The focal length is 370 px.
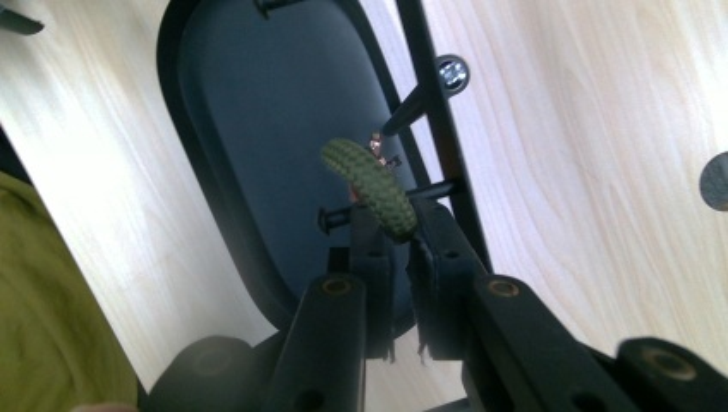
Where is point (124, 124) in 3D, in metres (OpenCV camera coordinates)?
(-0.184, -0.062, 0.285)

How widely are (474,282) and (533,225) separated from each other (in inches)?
10.31

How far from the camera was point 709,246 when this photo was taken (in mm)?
310

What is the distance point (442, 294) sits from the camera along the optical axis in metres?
0.076

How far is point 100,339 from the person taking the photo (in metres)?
0.356

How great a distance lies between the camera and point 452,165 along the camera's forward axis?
0.340ft

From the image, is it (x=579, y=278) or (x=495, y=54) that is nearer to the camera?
(x=495, y=54)

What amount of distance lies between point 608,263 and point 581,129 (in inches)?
4.55

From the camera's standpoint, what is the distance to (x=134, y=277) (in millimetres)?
300

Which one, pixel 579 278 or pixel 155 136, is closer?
pixel 155 136

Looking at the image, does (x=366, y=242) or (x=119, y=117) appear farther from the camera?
(x=119, y=117)

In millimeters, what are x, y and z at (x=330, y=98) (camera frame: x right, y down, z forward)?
(-25, -82, 287)

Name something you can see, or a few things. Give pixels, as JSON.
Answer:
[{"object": "green braided cord", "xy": [370, 186]}]

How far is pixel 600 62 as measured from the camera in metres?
0.290

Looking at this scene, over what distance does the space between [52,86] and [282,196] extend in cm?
19.1

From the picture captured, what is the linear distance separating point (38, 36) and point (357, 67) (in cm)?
23.8

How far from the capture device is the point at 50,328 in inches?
12.97

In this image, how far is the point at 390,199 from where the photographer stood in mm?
90
